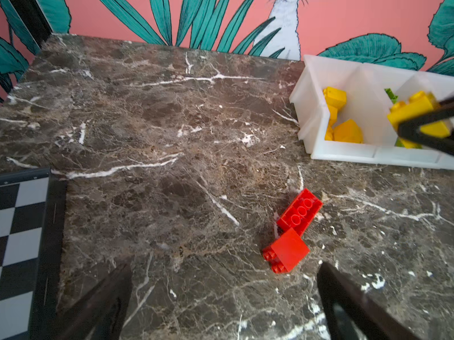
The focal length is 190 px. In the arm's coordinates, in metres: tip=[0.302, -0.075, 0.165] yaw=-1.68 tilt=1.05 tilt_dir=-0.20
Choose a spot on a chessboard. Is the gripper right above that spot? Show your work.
Chessboard: at (11, 207)
Going straight down, the gripper lands at: (203, 286)
Gap right in the image ≈ -0.206 m
Gap up in the image ≈ 0.064 m
Image right, in the arm's axes = (cos(yaw), sin(yaw)) = (cos(-1.68), sin(-1.68)) = (-0.109, -0.994)
Image up, in the arm's axes = (-sin(yaw), cos(yaw)) = (0.994, -0.109)
Move = gap right * image right + gap up * image up = -0.206 * (-0.109, -0.994) + 0.064 * (0.994, -0.109) = (0.086, 0.198) m
Goal = tip + move = (0.302, -0.075) + (0.086, 0.198) = (0.388, 0.123) m
Distance to move = sqrt(0.086^2 + 0.198^2) = 0.216 m
Lined up (within 0.02 m)? 0.216 >= 0.02, so no
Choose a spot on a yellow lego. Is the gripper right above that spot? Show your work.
Yellow lego: at (348, 132)
Going straight down, the gripper lands at: (203, 286)
Gap right in the image ≈ 0.233 m
Gap up in the image ≈ 0.212 m
Image right, in the arm's axes = (cos(yaw), sin(yaw)) = (cos(-1.68), sin(-1.68)) = (-0.109, -0.994)
Image up, in the arm's axes = (-sin(yaw), cos(yaw)) = (0.994, -0.109)
Move = gap right * image right + gap up * image up = 0.233 * (-0.109, -0.994) + 0.212 * (0.994, -0.109) = (0.185, -0.255) m
Goal = tip + move = (0.302, -0.075) + (0.185, -0.255) = (0.487, -0.330) m
Distance to move = sqrt(0.185^2 + (-0.255)^2) = 0.315 m
Lined up (within 0.02 m)? 0.315 >= 0.02, so no
